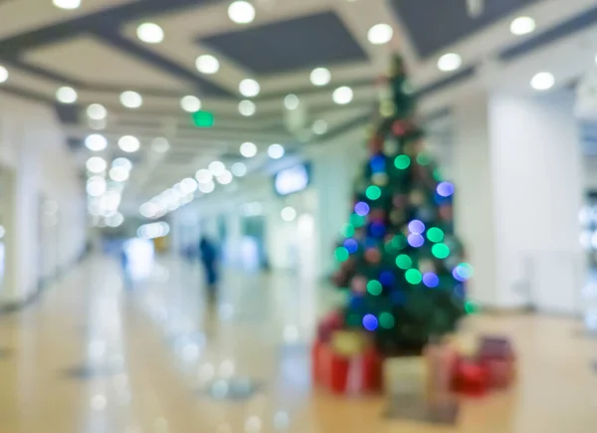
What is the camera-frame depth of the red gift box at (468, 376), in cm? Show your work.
Edges: (451, 379), (489, 379)
Real size across the view: about 30.1 cm
Size in pixels = 489 - 451 = 38 px
Focal length: about 570 px
Distance from the camera = focal length * real size / size in pixels = 570 * 30.1 / 38 = 451.5 cm
